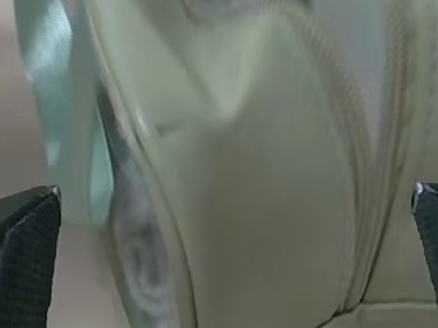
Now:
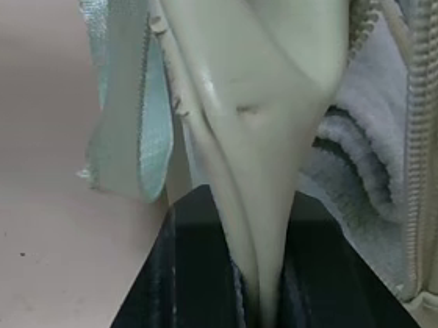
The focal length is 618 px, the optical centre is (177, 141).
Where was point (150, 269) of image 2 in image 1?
on the gripper
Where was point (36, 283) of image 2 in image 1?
out of view
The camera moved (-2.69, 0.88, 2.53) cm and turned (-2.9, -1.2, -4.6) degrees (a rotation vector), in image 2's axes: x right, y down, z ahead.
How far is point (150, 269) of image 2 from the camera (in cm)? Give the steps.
Same point in image 1: it moves with the camera, so can't triangulate
Depth by eye ≈ 6.8 cm
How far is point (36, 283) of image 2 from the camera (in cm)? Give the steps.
Same point in image 1: out of view, so can't triangulate
Depth by eye ≈ 19.8 cm
